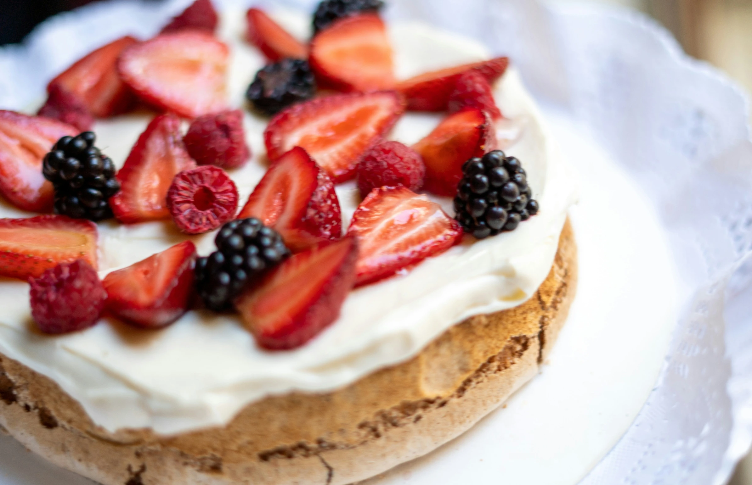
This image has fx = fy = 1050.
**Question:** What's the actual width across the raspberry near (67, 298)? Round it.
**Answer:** 2 cm.

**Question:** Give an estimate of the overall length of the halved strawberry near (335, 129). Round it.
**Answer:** 4 cm.

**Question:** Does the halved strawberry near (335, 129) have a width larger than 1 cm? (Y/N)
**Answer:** Y.

